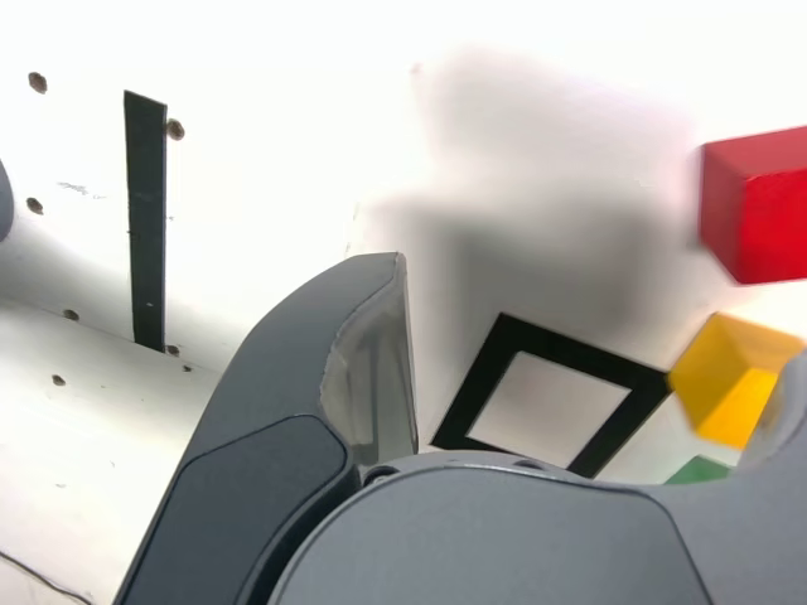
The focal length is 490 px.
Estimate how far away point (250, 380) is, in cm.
8.5
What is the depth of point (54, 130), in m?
0.227
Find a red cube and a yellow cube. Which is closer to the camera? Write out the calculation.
Red cube: pixel (752, 227), depth ≈ 15.7 cm
Yellow cube: pixel (724, 377), depth ≈ 19.8 cm
Compare the depths: 15.7 < 19.8
Answer: red cube
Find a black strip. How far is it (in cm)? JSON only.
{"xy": [144, 112], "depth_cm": 21.4}
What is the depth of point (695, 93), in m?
0.173
